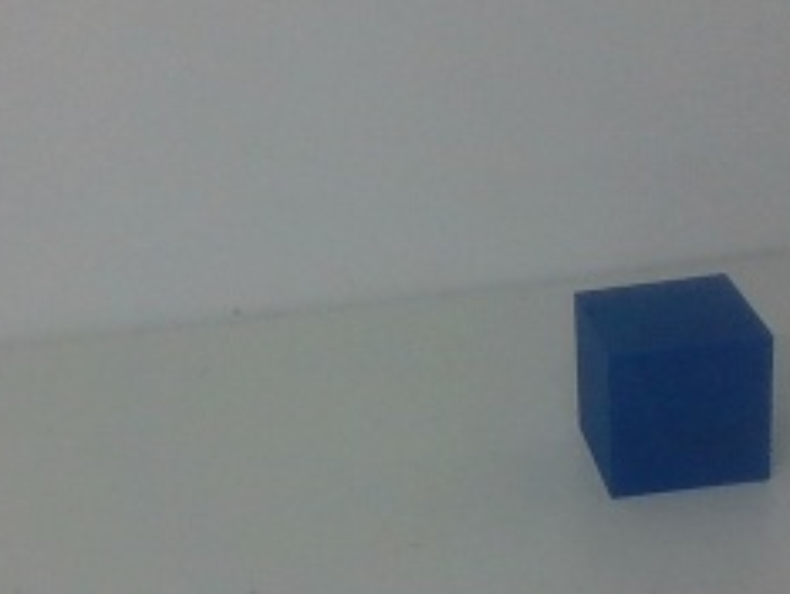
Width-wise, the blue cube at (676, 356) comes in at 6.3 cm.
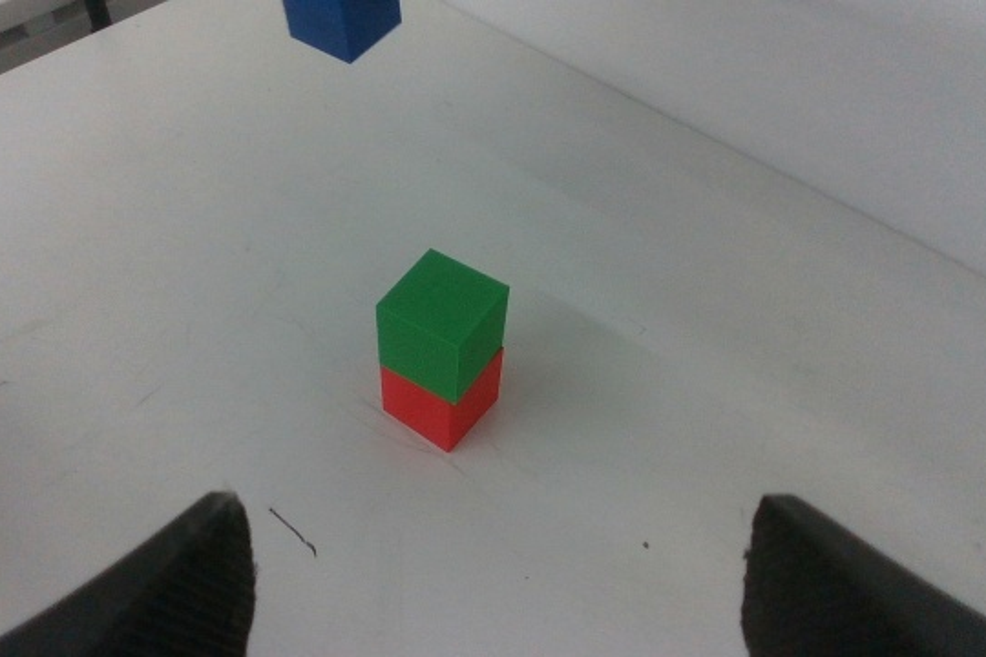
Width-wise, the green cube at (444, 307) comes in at 6.6 cm.
